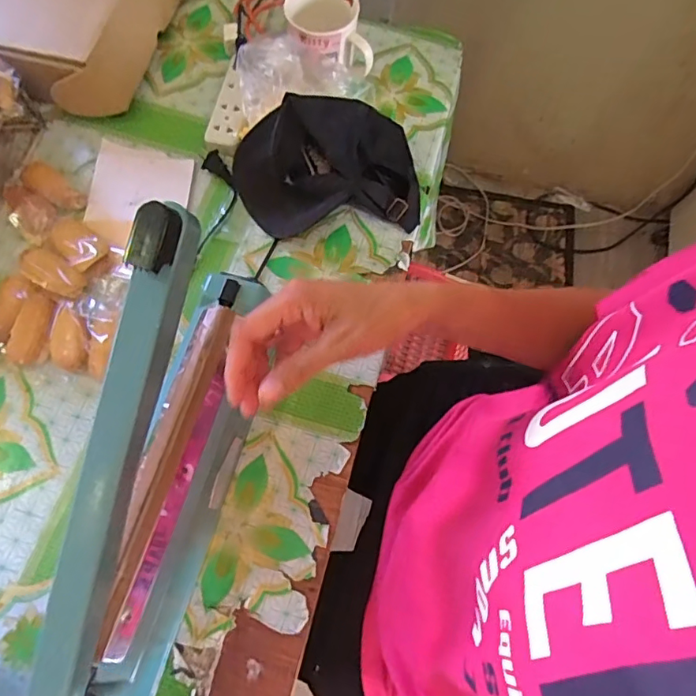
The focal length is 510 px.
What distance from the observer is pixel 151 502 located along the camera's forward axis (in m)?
0.440

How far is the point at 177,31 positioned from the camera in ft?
2.314

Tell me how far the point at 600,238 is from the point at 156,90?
42.83 inches

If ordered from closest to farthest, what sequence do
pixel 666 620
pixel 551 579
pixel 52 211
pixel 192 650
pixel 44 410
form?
pixel 666 620
pixel 551 579
pixel 192 650
pixel 44 410
pixel 52 211

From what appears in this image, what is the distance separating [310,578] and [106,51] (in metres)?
0.643

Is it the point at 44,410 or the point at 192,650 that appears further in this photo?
the point at 44,410

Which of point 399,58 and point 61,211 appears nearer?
point 61,211

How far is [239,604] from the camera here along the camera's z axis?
475 millimetres

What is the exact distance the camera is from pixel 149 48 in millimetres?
677

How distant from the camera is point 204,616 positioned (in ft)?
1.549

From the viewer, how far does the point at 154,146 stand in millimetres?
650

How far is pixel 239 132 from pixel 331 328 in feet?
1.401

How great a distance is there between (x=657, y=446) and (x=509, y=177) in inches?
50.53

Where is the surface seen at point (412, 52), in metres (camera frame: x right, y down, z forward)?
(0.089, -0.408, 0.709)

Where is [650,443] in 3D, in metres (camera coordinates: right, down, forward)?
(0.135, 0.042, 0.229)

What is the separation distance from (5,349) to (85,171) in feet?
0.785

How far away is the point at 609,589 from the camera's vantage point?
22.1cm

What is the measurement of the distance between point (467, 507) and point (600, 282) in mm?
1163

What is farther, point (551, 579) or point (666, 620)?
point (551, 579)

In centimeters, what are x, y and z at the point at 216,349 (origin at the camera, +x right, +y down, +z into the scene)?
(-12.2, 0.2, 47.8)

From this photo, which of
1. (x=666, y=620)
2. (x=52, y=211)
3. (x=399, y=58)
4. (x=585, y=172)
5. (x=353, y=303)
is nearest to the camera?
(x=666, y=620)

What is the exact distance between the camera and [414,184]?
1.990ft

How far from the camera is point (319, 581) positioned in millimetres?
483
